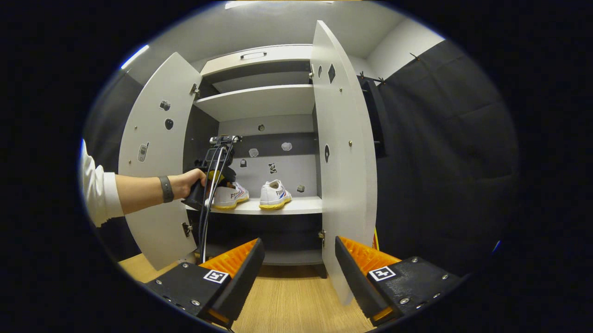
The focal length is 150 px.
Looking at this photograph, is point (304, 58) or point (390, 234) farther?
point (390, 234)

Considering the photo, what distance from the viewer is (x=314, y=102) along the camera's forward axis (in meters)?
0.557

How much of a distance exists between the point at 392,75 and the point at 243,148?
1372mm

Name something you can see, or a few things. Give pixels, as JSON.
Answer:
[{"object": "wooden floor", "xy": [287, 300]}]

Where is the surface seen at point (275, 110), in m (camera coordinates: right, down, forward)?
(-0.100, -0.309, 0.620)

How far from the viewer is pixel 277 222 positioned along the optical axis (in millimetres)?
620

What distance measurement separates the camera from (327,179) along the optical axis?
330 millimetres

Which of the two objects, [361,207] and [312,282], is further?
[312,282]

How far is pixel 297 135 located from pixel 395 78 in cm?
107.4

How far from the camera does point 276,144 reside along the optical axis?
683 mm

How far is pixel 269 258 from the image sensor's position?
37.2cm

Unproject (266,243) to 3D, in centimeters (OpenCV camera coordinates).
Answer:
(-11.3, 30.5, 47.4)

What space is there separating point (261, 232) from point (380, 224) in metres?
0.833

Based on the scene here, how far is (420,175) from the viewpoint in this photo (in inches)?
27.53

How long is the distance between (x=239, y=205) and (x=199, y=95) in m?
0.538

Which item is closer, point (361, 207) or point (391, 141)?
point (361, 207)

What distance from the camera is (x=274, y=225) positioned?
619 mm

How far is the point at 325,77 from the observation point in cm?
26.6
